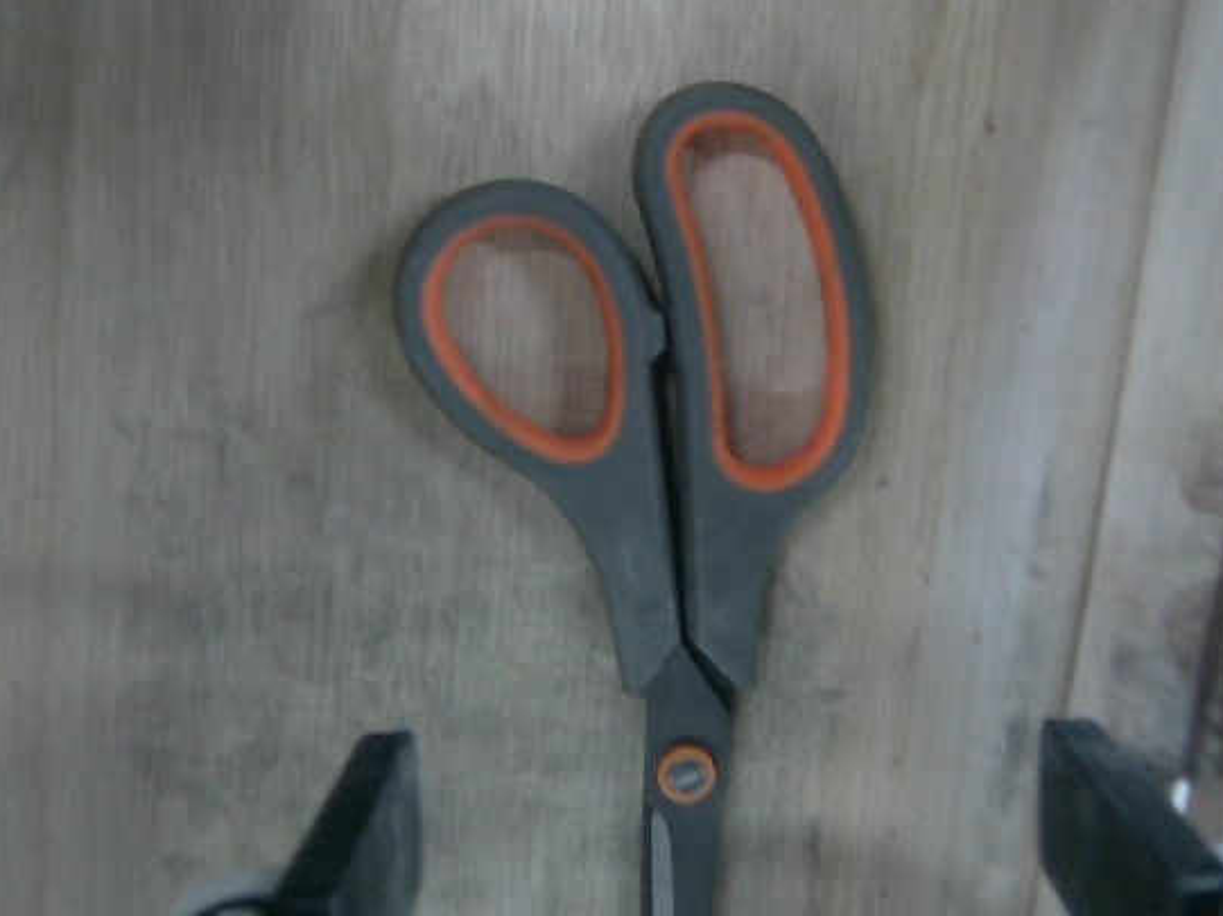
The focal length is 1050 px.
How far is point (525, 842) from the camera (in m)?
0.196
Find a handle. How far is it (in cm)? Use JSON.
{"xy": [738, 503], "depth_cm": 17.9}
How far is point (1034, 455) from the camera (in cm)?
16.7
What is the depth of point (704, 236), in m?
0.179
